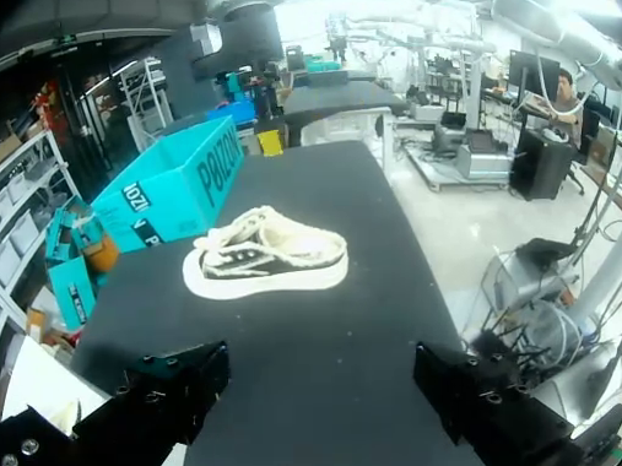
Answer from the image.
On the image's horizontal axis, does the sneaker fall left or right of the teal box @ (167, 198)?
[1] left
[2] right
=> [2]
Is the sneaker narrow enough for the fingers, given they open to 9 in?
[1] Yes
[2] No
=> [1]
